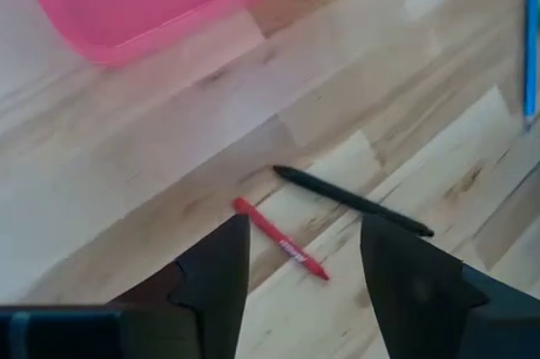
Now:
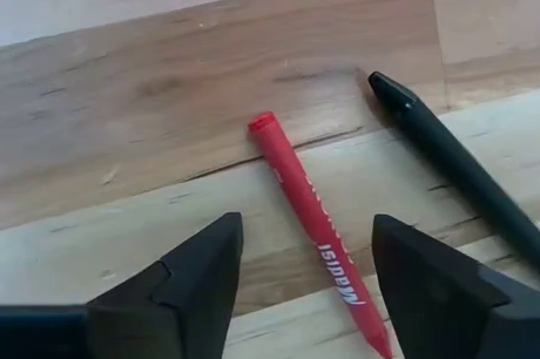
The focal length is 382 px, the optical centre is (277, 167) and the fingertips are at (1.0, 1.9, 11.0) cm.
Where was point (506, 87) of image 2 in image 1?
[328, 147]
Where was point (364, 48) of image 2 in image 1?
[266, 157]
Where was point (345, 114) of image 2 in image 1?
[268, 185]
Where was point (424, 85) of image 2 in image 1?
[295, 160]
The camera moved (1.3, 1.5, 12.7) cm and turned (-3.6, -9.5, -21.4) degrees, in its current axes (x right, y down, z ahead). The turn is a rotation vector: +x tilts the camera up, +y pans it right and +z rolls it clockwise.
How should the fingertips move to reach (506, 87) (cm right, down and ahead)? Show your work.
Same point in image 1: (328, 147)
Lens distortion: small
Corrected for the turn = (328, 147) rotated by (3.6, 9.5, 21.4) degrees = (402, 155)
Shift in x = 402 - 506 = -104 px
Pixels from centre = 402 - 277 = 125 px
Depth = (focal length × move right - pixels from centre × move ahead) / shift = (382 × 1.3 - 125 × 12.7) / (-104) = (496.6 - 1587.5) / (-104) = -1090.9 / (-104) = 10.5 cm
Right of the camera = (x - centre x) × depth / focal length = (506 - 277) × 10.5 / 382 = 6.3 cm
Down from the camera = (y - centre y) × depth / focal length = (87 - 167) × 10.5 / 382 = -2.2 cm
From the fingertips = (right, down, depth) - fingertips = (6.3, -2.2, 10.5) - (1.0, 1.9, 11.0) = (5.3, -4.1, -0.5) cm
Would closing now pinch that exact spot? no
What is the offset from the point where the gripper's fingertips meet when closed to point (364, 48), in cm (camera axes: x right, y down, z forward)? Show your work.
Same point in image 1: (266, 157)
Lens distortion: small
Corrected for the turn = (266, 157) rotated by (3.6, 9.5, 21.4) degrees = (337, 142)
Shift in y = 142 - 48 = 94 px
Pixels from centre = 142 - 167 = -25 px
Depth = (focal length × move down - pixels from centre × move ahead) / shift = (382 × 1.5 - (-25) × 12.7) / 94 = (573 - (-317.5)) / 94 = 890.5 / 94 = 9.5 cm
Right of the camera = (x - centre x) × depth / focal length = (364 - 277) × 9.5 / 382 = 2.2 cm
Down from the camera = (y - centre y) × depth / focal length = (48 - 167) × 9.5 / 382 = -3.0 cm
From the fingertips = (right, down, depth) - fingertips = (2.2, -3.0, 9.5) - (1.0, 1.9, 11.0) = (1.2, -4.9, -1.5) cm
Would closing now pinch that exact spot? no
